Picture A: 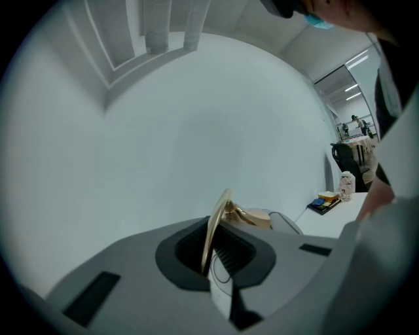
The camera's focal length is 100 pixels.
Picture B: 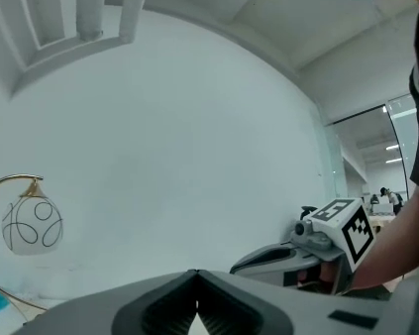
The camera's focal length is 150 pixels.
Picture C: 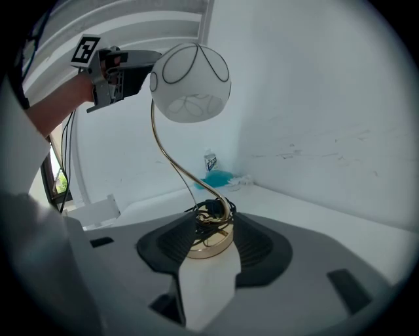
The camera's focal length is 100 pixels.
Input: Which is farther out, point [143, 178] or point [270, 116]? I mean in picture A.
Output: point [270, 116]
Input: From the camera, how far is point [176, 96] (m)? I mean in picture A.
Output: 0.350
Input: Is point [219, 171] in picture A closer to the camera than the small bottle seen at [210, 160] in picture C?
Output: yes
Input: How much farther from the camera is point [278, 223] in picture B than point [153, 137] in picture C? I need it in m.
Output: 0.401
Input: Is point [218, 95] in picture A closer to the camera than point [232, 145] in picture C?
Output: yes
